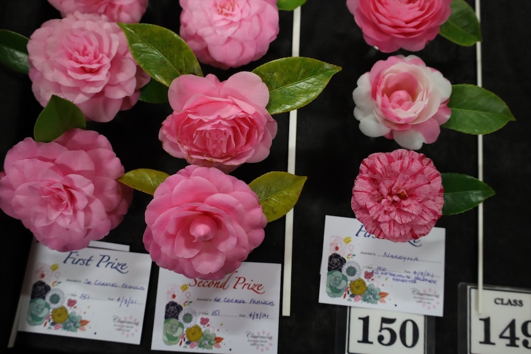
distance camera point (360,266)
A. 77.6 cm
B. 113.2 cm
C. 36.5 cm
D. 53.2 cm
D
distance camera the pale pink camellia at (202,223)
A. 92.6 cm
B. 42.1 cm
B
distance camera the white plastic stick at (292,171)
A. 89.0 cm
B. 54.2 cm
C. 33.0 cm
B
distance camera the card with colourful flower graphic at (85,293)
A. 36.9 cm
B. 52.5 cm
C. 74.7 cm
B
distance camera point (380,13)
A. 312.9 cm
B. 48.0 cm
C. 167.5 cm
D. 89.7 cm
B
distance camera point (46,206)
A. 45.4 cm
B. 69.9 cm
A
